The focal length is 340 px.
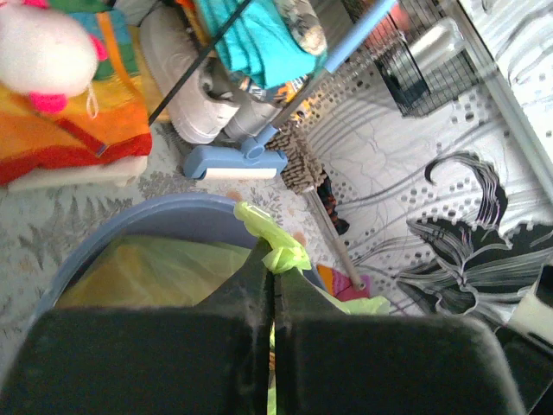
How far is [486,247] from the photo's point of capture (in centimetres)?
71.8

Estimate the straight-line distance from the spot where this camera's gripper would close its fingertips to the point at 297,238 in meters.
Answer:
0.617

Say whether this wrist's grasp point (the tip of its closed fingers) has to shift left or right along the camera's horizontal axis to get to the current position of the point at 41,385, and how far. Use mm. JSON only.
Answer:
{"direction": "left", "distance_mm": 19}

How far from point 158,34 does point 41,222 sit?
383mm

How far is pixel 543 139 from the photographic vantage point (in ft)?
2.038

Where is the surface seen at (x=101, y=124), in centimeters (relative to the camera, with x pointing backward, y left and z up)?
(-47.7, 25.1, 12.7)

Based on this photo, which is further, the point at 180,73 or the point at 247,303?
the point at 180,73

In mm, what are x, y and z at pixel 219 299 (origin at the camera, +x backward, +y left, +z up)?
(-83, 14, -21)

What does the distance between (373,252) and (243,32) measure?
25.20 inches

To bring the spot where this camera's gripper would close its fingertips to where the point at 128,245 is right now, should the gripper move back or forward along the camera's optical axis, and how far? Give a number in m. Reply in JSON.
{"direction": "forward", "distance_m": 0.089}

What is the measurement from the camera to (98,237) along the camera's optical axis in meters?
0.193

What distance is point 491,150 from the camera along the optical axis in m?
0.678

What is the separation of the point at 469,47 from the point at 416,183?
295 mm

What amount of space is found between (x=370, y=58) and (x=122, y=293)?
59.1 centimetres

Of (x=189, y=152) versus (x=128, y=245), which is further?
(x=189, y=152)

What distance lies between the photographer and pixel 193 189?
611 mm

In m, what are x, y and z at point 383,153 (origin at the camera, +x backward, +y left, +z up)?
(-0.824, -0.263, 0.145)

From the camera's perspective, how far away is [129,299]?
203 millimetres

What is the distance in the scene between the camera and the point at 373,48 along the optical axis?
0.616 meters

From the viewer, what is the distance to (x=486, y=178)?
69.4 centimetres

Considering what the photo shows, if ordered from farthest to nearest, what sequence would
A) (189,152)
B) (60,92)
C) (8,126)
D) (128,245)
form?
(189,152), (60,92), (8,126), (128,245)

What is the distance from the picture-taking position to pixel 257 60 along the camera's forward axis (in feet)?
1.505

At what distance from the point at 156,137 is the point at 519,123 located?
0.680 metres

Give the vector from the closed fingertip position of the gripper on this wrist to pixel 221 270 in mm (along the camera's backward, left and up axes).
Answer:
(-107, 40, -29)

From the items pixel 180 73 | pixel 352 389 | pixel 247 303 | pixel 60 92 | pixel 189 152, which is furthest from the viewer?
pixel 189 152

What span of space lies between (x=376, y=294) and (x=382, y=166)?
0.343 metres

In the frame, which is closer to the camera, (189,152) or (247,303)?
(247,303)
